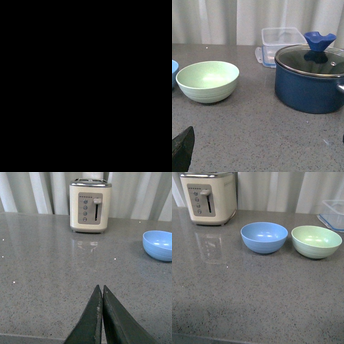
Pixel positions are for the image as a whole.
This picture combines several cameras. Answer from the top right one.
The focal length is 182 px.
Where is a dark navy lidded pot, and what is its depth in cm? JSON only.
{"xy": [316, 77], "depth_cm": 31.1}
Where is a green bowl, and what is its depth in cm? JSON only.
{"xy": [208, 81], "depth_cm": 44.8}
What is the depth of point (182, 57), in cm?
63.7
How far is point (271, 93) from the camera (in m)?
0.426
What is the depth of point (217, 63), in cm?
44.8
